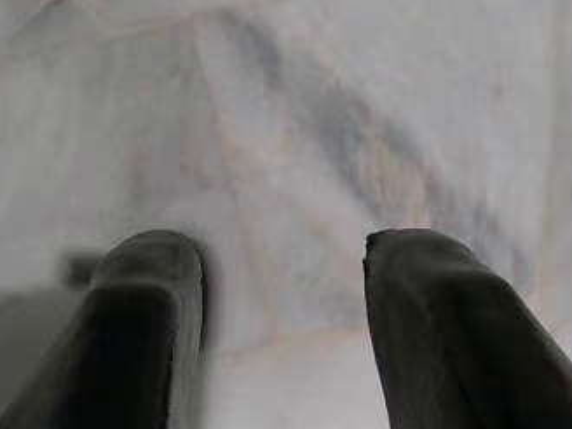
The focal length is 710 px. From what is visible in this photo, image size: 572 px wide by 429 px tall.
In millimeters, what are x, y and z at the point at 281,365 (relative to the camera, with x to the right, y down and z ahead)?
(-4, 137, 648)

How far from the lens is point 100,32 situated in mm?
639

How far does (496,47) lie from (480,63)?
0.021m

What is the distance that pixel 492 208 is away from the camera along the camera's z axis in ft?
2.167

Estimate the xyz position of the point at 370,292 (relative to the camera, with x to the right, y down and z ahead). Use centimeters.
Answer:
(1.1, 1.0, 9.5)

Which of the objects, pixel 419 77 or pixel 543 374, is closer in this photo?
pixel 543 374

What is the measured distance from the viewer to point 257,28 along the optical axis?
0.647 meters

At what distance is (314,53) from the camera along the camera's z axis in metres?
0.650

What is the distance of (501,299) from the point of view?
0.242ft

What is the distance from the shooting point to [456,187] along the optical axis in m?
0.658

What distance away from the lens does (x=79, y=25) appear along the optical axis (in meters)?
0.638

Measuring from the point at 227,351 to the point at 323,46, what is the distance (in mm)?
292

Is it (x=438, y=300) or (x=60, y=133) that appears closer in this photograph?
(x=438, y=300)

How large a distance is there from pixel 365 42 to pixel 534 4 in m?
0.164

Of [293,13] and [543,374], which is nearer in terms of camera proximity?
[543,374]

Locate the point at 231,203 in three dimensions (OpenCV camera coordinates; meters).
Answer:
(-0.050, -0.010, 0.646)

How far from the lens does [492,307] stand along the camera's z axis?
0.235ft

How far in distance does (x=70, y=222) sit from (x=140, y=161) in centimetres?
8.4

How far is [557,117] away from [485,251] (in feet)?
0.466

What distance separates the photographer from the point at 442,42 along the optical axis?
0.660 metres
